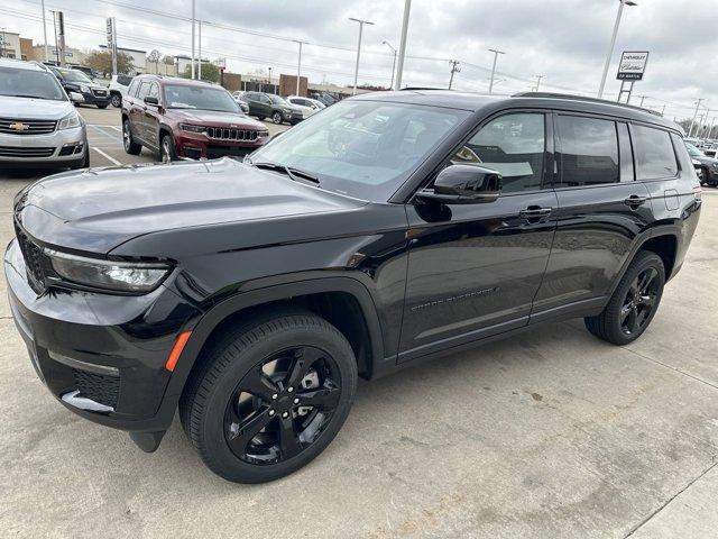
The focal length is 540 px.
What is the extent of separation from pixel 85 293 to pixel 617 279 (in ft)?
11.2

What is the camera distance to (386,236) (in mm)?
2445

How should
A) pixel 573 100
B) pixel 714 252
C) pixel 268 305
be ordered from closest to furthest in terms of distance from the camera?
pixel 268 305 < pixel 573 100 < pixel 714 252

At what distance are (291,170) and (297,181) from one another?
229 millimetres

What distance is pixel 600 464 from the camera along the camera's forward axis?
2.83m

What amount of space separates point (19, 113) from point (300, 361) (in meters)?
7.13

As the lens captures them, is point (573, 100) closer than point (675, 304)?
Yes

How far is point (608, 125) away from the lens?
362cm

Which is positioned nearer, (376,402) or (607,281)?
(376,402)

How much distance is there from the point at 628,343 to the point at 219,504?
3490mm

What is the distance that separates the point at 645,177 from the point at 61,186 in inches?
147

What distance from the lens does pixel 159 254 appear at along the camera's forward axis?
6.27ft

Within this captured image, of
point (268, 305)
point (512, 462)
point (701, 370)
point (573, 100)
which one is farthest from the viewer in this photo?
point (701, 370)

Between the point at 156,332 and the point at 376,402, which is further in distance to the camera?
the point at 376,402

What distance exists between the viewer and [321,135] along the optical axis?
336 cm

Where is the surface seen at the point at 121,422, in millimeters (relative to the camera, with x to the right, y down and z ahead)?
(-901, 581, 2055)

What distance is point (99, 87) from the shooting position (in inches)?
969

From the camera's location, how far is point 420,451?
2773mm

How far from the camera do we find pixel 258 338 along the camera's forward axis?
2.17 meters

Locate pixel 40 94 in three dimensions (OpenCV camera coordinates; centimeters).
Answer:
(-487, -267, 829)

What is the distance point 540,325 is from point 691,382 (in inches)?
52.9

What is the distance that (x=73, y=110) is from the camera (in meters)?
8.15

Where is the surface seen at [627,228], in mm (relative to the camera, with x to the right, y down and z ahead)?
(1845, -281, 3717)
